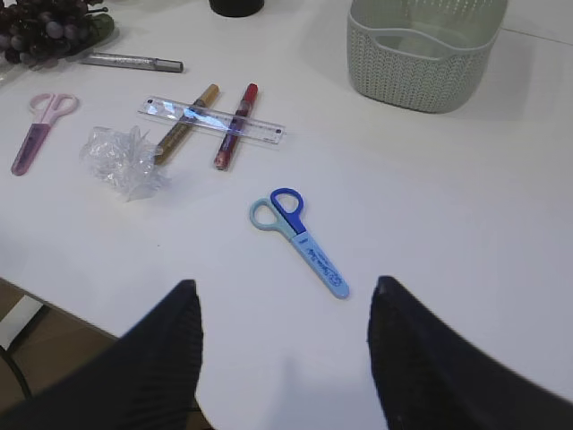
**Question:** Work out whether the point at <64, 167> or the blue scissors at <300, 240> is the more distant one. Answer in a sentence.
**Answer:** The point at <64, 167> is the more distant one.

**Question:** Relative to the camera, is the point at <478, 56> nearer than the point at <430, 407>?
**Answer:** no

**Question:** The point at <520, 77> — depth, in mm? Answer in a sentence.
**Answer:** That's 537 millimeters.

**Question:** Using depth, how far is the point at <478, 56> from the blue scissors at <300, 240>, in mm? Tell me briefly.
**Answer:** Roughly 249 millimeters in a straight line.

**Question:** Give the depth of the point at <445, 354> relative to the camera. I need it in mm. Tell me briefly.
**Answer:** 80 millimeters or so.

**Question:** Depth of the point at <552, 318> from the viewer, in mm? Tell me briefly.
**Answer:** Maybe 349 millimeters.

**Question:** the depth at the point at <165, 147>, in mm? Answer in a sentence.
**Answer:** The point at <165, 147> sits about 452 millimeters away.

**Question:** Estimate the real-world distance between the point at <445, 354> and the point at <165, 147>. I need it in mm. Tell me briefly.
**Answer:** Somewhere around 411 millimeters.

